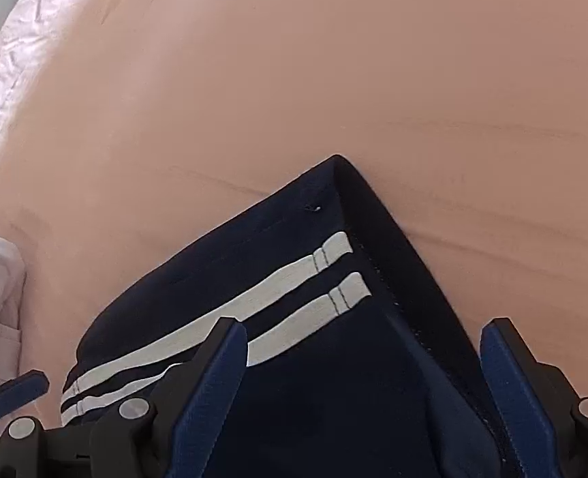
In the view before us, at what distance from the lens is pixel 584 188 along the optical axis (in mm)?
146

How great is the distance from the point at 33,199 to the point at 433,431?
0.39 metres

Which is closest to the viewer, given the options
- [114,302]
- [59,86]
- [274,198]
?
[274,198]

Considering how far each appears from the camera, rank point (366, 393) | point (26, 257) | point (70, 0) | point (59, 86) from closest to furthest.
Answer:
point (366, 393), point (26, 257), point (59, 86), point (70, 0)

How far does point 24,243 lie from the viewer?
342 mm

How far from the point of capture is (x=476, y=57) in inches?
7.33

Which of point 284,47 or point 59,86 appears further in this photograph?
point 59,86

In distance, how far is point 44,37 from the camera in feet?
1.63

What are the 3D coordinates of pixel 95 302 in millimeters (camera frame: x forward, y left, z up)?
(265, 139, -44)

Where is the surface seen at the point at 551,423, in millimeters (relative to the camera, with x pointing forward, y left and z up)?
(59, -44, -34)

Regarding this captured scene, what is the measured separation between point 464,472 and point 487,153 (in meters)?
0.14

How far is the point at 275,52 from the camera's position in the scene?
0.823 feet

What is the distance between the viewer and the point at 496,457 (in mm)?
127

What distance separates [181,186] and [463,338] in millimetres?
184

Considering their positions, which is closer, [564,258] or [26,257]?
[564,258]

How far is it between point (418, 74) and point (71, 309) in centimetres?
28.0

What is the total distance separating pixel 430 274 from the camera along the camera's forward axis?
0.553 ft

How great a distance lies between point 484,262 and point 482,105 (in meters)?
0.08

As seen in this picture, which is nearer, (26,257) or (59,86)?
(26,257)

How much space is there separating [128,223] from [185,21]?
7.01 inches

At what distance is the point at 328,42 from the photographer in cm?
23.3

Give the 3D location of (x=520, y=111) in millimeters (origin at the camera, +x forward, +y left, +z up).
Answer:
(168, -104, 59)

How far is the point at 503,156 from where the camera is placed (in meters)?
0.17
